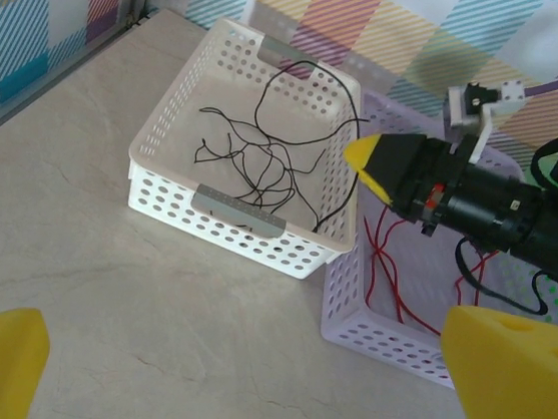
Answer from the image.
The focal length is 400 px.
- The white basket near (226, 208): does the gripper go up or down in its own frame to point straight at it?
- down
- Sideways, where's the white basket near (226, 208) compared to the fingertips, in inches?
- 0.5 inches to the left
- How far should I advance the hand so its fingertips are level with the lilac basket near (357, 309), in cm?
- roughly 16.5 centimeters
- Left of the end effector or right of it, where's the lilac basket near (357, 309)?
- right
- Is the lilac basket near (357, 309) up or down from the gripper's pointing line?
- down
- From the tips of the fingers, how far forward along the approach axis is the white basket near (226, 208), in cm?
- roughly 21.0 centimeters
